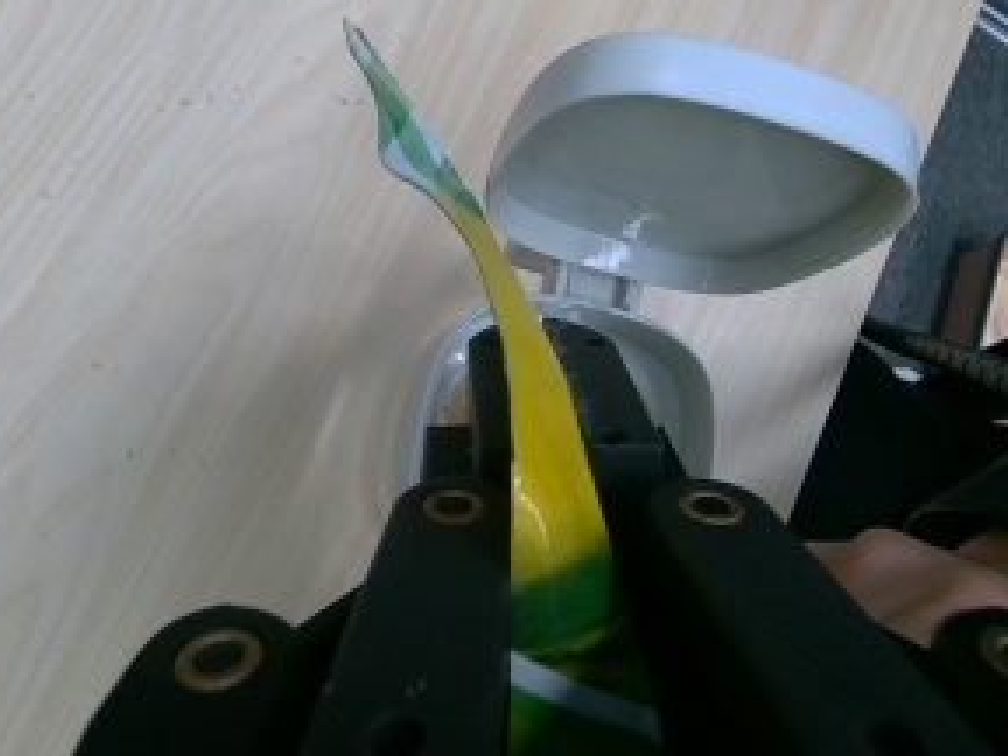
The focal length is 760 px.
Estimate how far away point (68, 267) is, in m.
0.263
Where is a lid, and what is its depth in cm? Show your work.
Pixel: (701, 169)
Edge pixels: (511, 119), (905, 218)
Size in pixels = √((905 − 511)² + (218 − 119)²) = 406 px
Real size ≈ 7.3 cm
Depth = focal length × real size / size in pixels = 760 × 7.3 / 406 = 13.7 cm
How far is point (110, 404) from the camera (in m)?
0.259
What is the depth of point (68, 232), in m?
0.265
